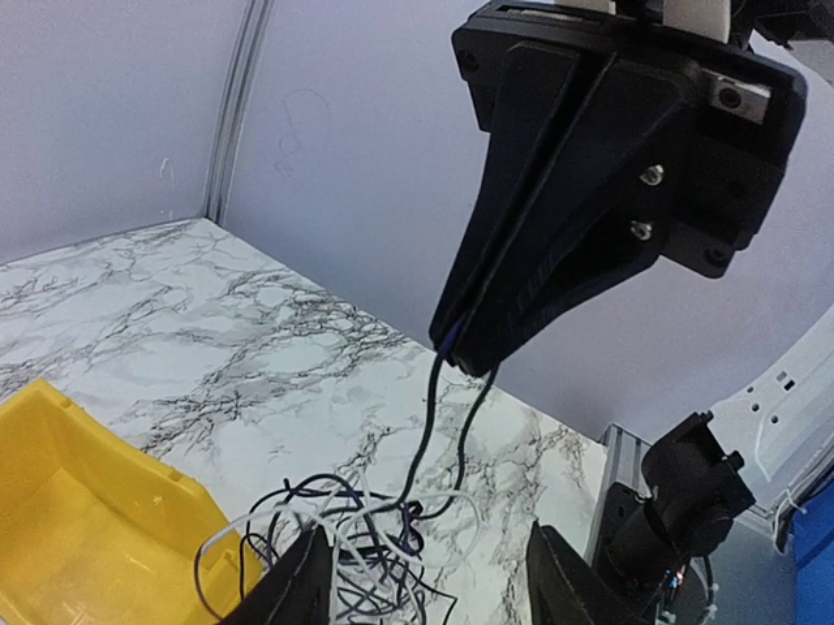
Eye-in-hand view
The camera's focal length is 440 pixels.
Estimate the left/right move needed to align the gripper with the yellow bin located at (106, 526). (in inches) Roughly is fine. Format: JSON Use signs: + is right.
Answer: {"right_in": -8}
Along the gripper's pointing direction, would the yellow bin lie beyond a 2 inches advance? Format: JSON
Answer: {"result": true}
